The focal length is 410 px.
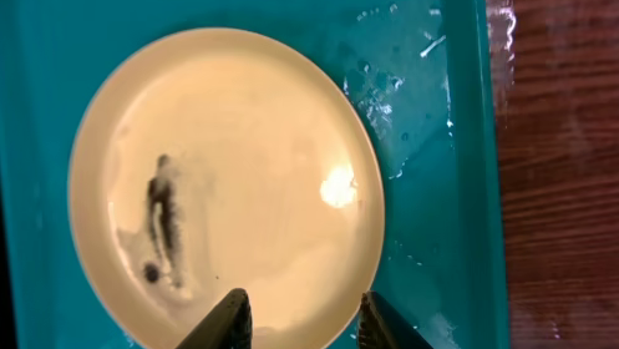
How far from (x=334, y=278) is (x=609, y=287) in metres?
0.126

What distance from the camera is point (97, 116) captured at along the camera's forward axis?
0.244m

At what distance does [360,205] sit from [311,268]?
0.044 m

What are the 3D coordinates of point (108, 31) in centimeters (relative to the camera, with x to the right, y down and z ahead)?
(-12.5, -8.9, 24.5)

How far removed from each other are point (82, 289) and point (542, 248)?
272 mm

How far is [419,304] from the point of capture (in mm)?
206

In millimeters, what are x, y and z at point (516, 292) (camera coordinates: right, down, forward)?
(99, 56, 195)

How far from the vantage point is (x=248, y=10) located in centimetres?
21.9

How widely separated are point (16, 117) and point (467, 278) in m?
0.298

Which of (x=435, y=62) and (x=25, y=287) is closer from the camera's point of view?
(x=435, y=62)

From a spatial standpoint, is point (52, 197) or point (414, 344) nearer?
point (414, 344)

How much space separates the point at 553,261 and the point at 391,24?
136 mm

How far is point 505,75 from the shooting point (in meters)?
0.189

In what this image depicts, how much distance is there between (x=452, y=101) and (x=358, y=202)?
0.222 feet

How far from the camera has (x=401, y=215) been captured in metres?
0.205

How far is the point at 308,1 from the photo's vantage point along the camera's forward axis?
0.690ft

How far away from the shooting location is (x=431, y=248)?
0.202 meters

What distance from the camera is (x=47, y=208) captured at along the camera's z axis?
0.880 feet

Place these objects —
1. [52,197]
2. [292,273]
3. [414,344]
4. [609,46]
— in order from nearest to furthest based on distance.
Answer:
[414,344], [609,46], [292,273], [52,197]

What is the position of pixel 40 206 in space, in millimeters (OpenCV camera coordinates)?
(-183, 22, 270)

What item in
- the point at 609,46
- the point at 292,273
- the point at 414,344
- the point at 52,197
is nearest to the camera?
the point at 414,344

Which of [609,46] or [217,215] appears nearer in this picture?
[609,46]

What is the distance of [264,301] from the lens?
0.228 meters
